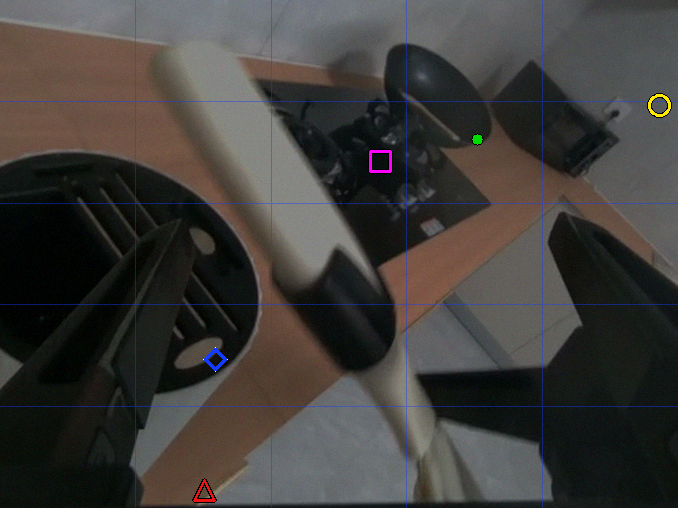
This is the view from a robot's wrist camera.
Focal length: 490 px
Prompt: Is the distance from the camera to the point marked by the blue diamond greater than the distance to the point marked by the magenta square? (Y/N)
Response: N.

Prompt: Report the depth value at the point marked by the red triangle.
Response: 38.6cm.

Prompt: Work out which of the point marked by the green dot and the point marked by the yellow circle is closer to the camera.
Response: The point marked by the green dot.

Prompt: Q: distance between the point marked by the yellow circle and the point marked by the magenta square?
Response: 141.1cm.

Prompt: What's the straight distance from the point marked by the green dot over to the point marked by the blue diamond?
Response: 92.8cm.

